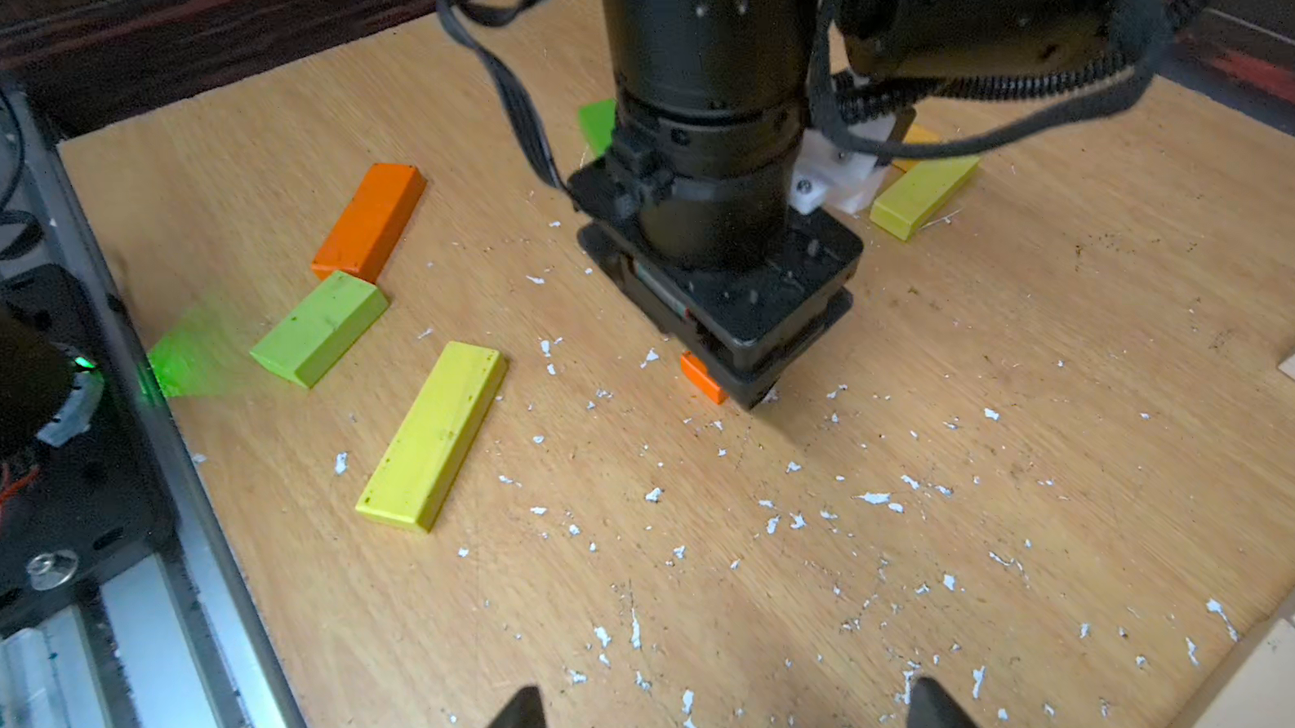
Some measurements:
<question>What's the actual width across the green block near 336,312? No need to be exact. Tell me briefly.</question>
<answer>It's about 35 millimetres across.</answer>
<question>The orange painted wooden block near 369,228 width? No need to be exact. Tell me briefly.</question>
<answer>36 millimetres or so.</answer>
<question>distance camera the orange painted wooden block near 369,228
No need to be exact. Tell me briefly.</question>
<answer>Looks like 327 millimetres.</answer>
<question>Which of these is closer to the viewer: the green wooden plank near 592,122 or the green block near 336,312? Tell me briefly.</question>
<answer>Looks like the green block.</answer>
